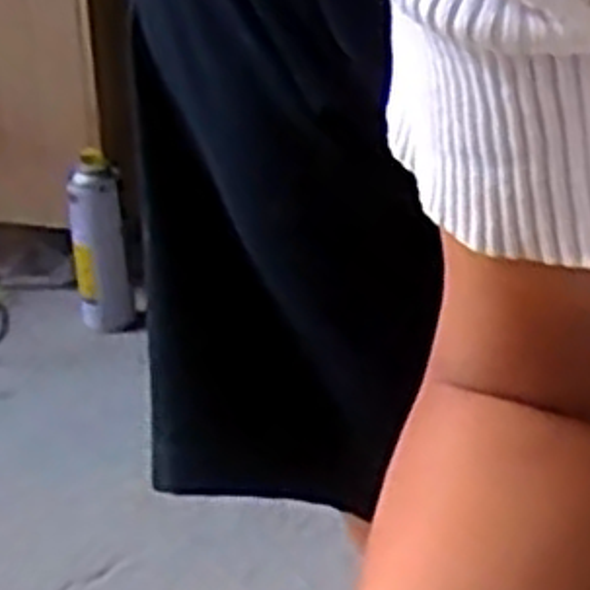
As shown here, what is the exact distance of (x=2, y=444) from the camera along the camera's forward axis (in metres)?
0.999

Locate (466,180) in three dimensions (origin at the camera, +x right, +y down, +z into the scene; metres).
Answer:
(0.042, -0.028, 0.300)

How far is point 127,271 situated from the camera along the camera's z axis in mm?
1185

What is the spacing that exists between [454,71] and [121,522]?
2.209ft

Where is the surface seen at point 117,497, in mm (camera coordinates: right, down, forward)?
(-131, 150, 920)

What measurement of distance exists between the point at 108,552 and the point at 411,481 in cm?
54.9

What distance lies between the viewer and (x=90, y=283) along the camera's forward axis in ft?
3.871

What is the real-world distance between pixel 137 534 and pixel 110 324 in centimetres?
33.7

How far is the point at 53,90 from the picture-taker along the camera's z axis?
1.410 m

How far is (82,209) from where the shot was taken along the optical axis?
1139 mm

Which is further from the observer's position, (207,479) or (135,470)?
(135,470)

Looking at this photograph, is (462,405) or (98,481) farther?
(98,481)

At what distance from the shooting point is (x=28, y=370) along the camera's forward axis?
112.2 cm

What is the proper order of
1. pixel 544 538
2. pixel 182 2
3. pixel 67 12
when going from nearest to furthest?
1. pixel 544 538
2. pixel 182 2
3. pixel 67 12

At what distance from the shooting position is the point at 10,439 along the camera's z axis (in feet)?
3.315

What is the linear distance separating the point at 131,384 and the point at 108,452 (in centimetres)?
10.0

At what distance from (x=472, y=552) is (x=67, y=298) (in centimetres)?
99.0

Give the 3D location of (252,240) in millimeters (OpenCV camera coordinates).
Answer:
(-16, -21, 475)

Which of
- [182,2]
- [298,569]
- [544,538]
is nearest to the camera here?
[544,538]

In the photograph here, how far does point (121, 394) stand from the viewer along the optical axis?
105.6cm

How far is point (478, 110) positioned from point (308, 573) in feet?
1.893

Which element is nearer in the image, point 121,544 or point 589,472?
point 589,472

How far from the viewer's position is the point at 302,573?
0.812 m
